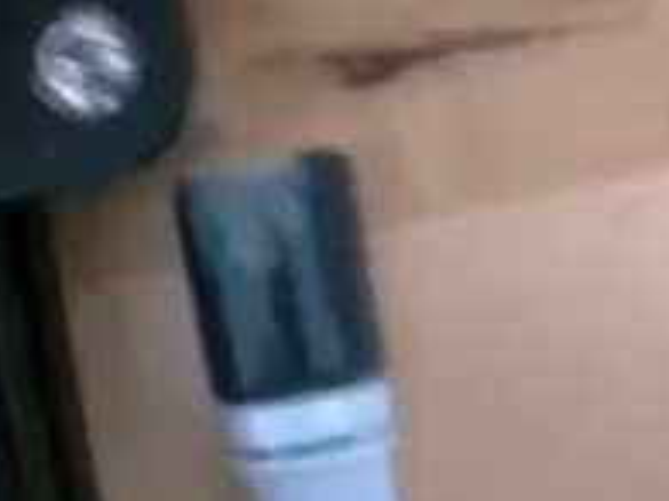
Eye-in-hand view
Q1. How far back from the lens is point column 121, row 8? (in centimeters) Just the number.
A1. 10.6

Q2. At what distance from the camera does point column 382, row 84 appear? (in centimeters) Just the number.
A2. 12.5

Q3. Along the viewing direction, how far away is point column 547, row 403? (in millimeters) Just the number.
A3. 122

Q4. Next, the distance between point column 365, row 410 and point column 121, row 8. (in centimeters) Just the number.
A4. 4.6

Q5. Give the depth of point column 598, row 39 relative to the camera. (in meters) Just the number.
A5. 0.122

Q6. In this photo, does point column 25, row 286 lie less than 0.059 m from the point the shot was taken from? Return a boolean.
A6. False

